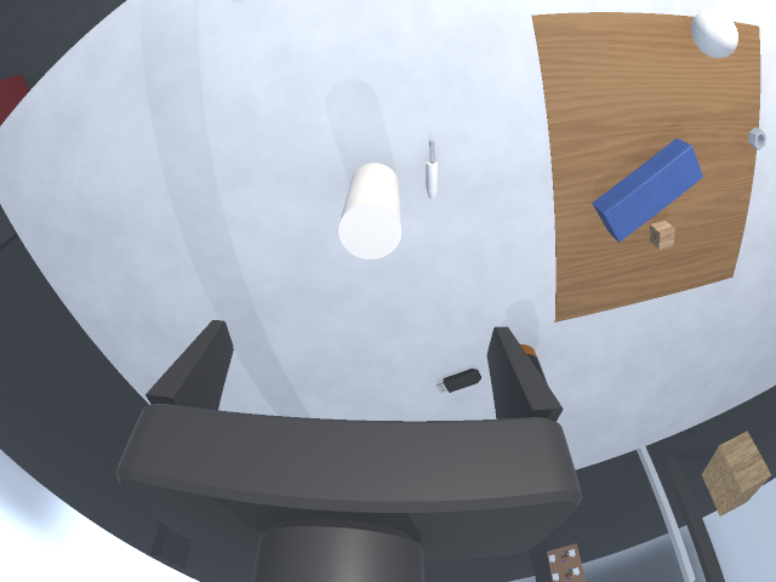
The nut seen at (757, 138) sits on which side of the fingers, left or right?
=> I'd say right.
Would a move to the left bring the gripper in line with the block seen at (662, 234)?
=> Nope.
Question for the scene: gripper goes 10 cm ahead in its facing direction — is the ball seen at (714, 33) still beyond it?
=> Yep.
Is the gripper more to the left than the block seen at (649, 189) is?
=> Yep.
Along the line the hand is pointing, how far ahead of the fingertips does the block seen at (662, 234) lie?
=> Roughly 16.7 cm ahead of the tips.
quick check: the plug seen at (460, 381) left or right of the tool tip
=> Should be right.
